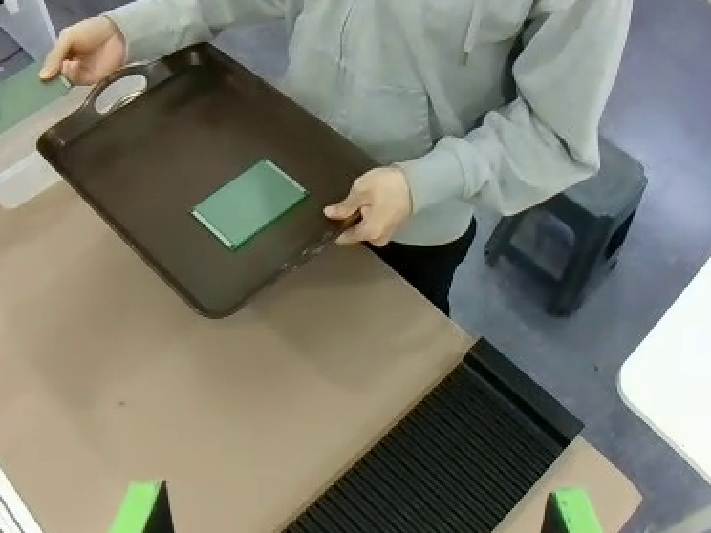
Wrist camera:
The distance from the camera to the rack at (394,516) is 78 centimeters.
Along the camera's viewing axis, pixel (404,216) is 81 centimeters out.
The camera sees pixel (624,127) at a depth of 242 centimeters.
Of pixel (411,239) and pixel (69,8), the camera is closer to pixel (411,239).
When pixel (6,363) and pixel (465,276) are compared by camera distance, the farther is pixel (465,276).
